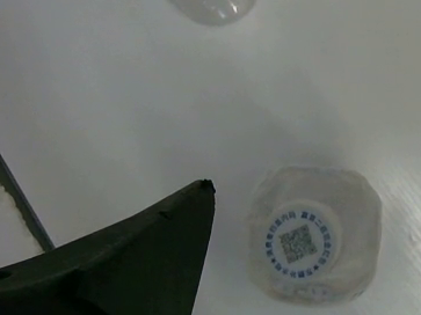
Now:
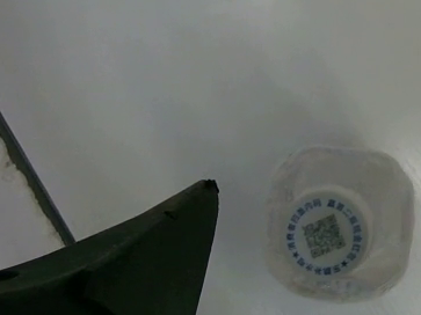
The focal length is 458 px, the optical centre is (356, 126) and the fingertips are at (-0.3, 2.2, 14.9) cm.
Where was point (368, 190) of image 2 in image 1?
[339, 204]
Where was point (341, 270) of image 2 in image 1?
[313, 273]
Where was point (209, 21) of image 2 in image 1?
[194, 48]
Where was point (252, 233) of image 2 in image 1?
[234, 244]
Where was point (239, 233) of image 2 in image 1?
[222, 244]
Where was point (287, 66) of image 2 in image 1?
[268, 88]
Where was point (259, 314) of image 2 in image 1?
out of view
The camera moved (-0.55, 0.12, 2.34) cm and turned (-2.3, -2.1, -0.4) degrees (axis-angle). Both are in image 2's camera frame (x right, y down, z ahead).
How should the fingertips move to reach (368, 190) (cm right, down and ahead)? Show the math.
Same point in image 1: (339, 204)
Lens distortion: small
Corrected for the turn = (339, 204) rotated by (2.3, 2.1, 0.4) degrees = (355, 185)
Shift in x = 355 - 368 = -13 px
Pixels from centre = 355 - 356 = -1 px
Depth = (focal length * move right - pixels from centre * move ahead) / shift = (458 * (-0.55) - (-1) * 2.34) / (-13) = (-251.9 - (-2.34)) / (-13) = -249.56 / (-13) = 19.2 cm
Right of the camera = (x - centre x) * depth / focal length = (368 - 356) * 19.2 / 458 = 0.5 cm
Down from the camera = (y - centre y) * depth / focal length = (190 - 126) * 19.2 / 458 = 2.7 cm
From the fingertips = (right, down, depth) - fingertips = (0.5, 2.7, 19.2) - (-0.3, 2.2, 14.9) = (0.8, 0.5, 4.3) cm
Would closing now pinch that exact spot? no
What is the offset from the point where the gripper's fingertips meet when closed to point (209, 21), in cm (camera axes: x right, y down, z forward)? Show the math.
Same point in image 1: (194, 48)
Lens distortion: small
Corrected for the turn = (194, 48) rotated by (2.3, 2.1, 0.4) degrees = (212, 29)
Shift in y = 29 - 21 = 8 px, too small to triangulate
Estimated depth ~ 36.2 cm
Right of the camera = (x - centre x) * depth / focal length = (209 - 356) * 36.2 / 458 = -11.6 cm
Down from the camera = (y - centre y) * depth / focal length = (21 - 126) * 36.2 / 458 = -8.3 cm
From the fingertips = (right, down, depth) - fingertips = (-11.6, -8.3, 36.2) - (-0.3, 2.2, 14.9) = (-11.3, -10.5, 21.3) cm
Would closing now pinch that exact spot? no
